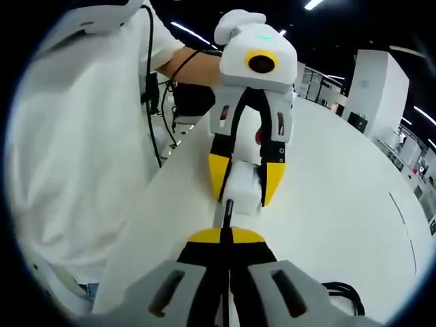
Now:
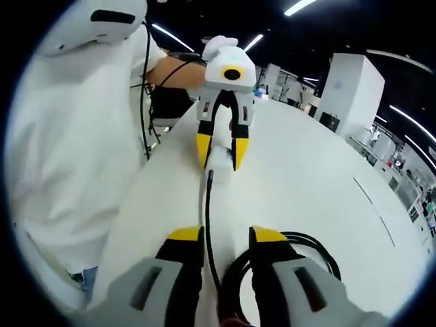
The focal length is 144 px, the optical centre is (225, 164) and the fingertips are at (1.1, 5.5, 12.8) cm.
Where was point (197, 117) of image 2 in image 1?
[211, 128]
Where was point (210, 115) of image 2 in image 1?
[229, 125]
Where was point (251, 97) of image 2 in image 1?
[288, 100]
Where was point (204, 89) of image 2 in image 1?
[221, 86]
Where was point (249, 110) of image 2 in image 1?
[286, 118]
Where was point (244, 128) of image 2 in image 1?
[280, 146]
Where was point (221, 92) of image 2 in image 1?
[246, 92]
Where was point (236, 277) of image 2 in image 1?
out of view
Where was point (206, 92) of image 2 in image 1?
[223, 91]
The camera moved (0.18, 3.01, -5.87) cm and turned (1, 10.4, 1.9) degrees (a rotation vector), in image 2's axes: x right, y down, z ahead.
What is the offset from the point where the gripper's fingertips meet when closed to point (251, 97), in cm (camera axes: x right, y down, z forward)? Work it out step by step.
In image 1: (288, 100)
Lens distortion: too large to triangulate
Estimated depth ≈ 21.1 cm
Right of the camera ≈ 4.2 cm
Down from the camera ≈ -10.8 cm
Offset = (right, down, depth) - fingertips = (4.2, -10.8, 21.1) - (1.1, 5.5, 12.8) = (3.1, -16.3, 8.3) cm
Would closing now pinch that exact spot? no
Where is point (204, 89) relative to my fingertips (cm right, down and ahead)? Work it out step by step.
In image 1: (221, 86)
Lens distortion: too large to triangulate
Estimated depth ≈ 19.7 cm
Right of the camera ≈ -3.1 cm
Down from the camera ≈ -11.5 cm
Offset = (right, down, depth) - fingertips = (-3.1, -11.5, 19.7) - (1.1, 5.5, 12.8) = (-4.2, -17.0, 6.9) cm
Would closing now pinch that exact spot? no
